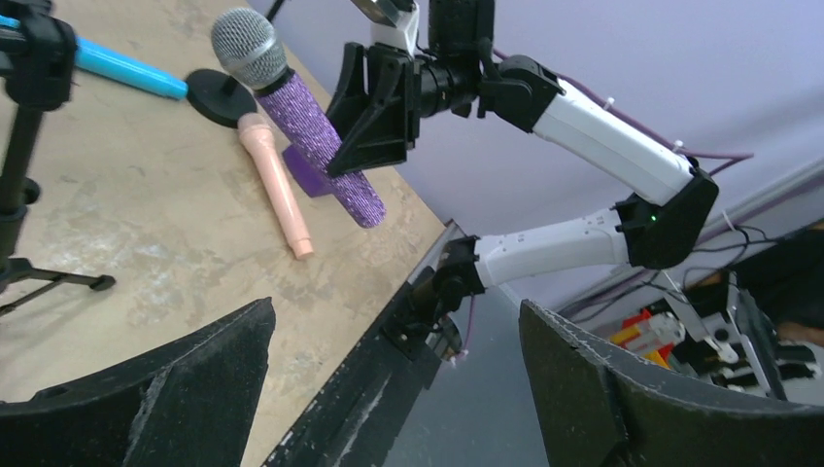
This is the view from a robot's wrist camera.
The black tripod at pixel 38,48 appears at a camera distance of 6 inches.
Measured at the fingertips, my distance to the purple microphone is 10 inches.
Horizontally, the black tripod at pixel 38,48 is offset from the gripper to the left.
